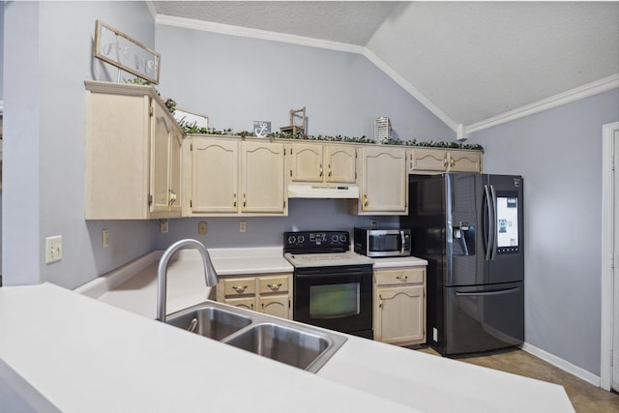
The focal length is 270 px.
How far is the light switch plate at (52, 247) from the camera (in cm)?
117.5
